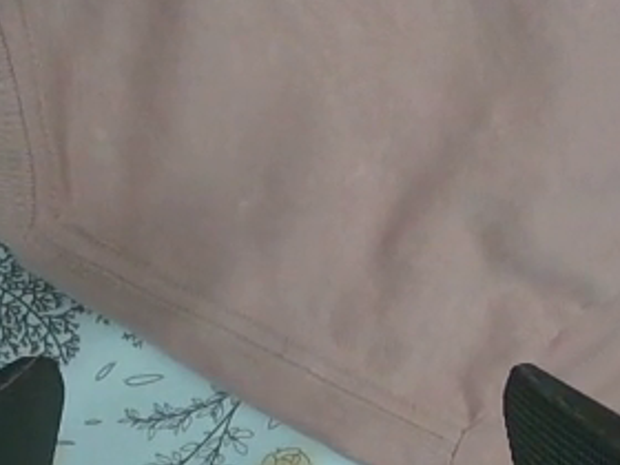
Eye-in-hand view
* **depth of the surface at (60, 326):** 197 mm
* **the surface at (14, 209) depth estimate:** 182 mm
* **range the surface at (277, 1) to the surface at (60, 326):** 87 mm
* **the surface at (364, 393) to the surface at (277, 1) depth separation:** 45 mm
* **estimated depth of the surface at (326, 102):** 198 mm
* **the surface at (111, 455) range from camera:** 214 mm
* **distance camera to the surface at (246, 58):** 188 mm
